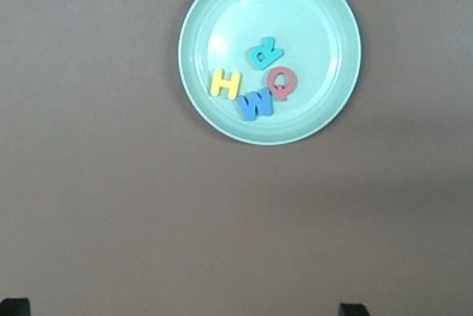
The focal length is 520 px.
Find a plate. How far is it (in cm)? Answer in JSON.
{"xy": [269, 45], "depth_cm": 58.3}
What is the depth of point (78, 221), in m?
0.628
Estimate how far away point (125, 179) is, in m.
0.620
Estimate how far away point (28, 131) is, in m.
0.618
